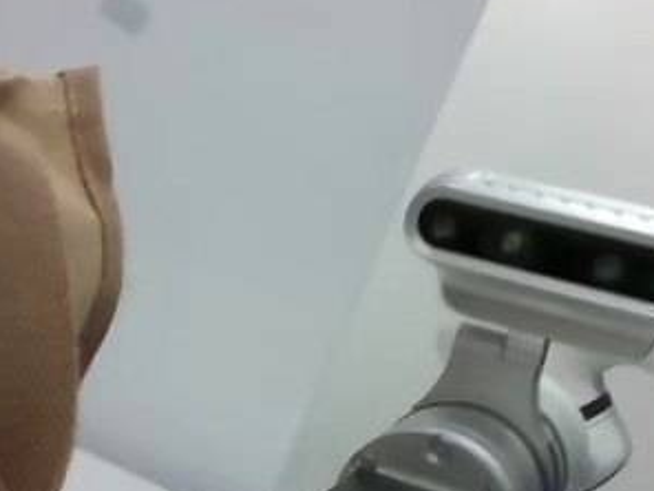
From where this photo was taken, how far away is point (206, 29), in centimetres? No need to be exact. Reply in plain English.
It's roughly 90 cm from the lens.
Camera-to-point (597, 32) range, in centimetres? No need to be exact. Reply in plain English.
It's about 176 cm away.
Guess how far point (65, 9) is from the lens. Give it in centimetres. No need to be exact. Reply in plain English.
That's 88 cm.
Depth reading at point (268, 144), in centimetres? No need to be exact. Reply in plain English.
Depth: 91 cm.
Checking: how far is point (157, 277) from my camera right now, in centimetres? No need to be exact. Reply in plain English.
Point (157, 277) sits about 91 cm away.
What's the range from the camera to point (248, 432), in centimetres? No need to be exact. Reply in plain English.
It's 93 cm away.
